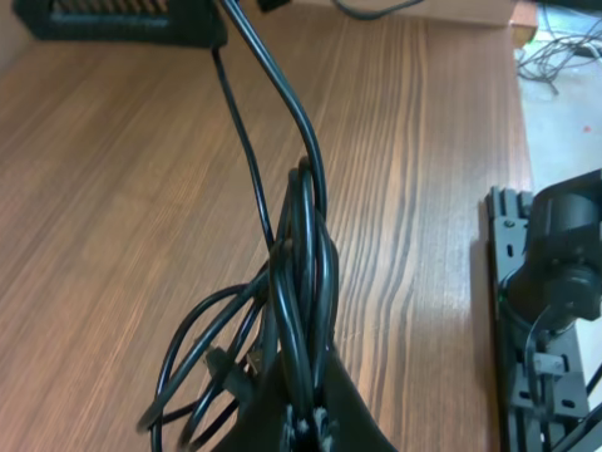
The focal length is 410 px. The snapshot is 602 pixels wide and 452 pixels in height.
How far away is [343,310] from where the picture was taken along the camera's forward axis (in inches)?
16.28

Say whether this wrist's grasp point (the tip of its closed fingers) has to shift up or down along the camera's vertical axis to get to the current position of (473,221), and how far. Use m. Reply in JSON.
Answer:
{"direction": "up", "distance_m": 0.039}

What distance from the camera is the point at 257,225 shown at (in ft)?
1.552

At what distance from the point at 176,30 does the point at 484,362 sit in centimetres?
37.9

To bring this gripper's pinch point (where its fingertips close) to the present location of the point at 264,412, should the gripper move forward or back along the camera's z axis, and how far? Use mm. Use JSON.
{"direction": "back", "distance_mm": 31}

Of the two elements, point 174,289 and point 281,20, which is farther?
point 281,20

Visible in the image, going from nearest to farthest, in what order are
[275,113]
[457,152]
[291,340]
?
[291,340]
[457,152]
[275,113]

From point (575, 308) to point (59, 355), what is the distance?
1.476ft

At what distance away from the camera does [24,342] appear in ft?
1.310

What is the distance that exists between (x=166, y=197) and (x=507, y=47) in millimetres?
598

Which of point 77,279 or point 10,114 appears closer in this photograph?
point 77,279

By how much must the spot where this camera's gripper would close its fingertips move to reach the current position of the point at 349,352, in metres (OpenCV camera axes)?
(0.045, 0.087, 0.295)

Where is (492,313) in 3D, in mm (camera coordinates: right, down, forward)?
(196, 89, 410)

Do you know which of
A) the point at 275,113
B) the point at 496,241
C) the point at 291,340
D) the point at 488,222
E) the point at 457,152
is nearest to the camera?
the point at 291,340

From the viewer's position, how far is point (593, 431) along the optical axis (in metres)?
0.318

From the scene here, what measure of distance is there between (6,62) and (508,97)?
782 mm

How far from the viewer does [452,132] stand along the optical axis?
55.5cm

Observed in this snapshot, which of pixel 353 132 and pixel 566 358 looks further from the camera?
pixel 353 132

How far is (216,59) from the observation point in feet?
2.088

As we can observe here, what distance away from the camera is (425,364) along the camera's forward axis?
0.382 metres

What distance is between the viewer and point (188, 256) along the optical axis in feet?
1.478

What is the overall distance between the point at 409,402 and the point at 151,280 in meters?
0.286

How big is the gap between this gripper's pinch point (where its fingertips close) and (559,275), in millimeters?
260

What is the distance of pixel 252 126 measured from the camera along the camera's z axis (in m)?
0.563

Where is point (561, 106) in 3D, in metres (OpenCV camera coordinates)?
(1.195, -0.550, 1.824)

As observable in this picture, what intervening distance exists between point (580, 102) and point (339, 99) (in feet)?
5.894

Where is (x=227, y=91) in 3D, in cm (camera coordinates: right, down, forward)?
(-10.7, -19.7, 59.7)
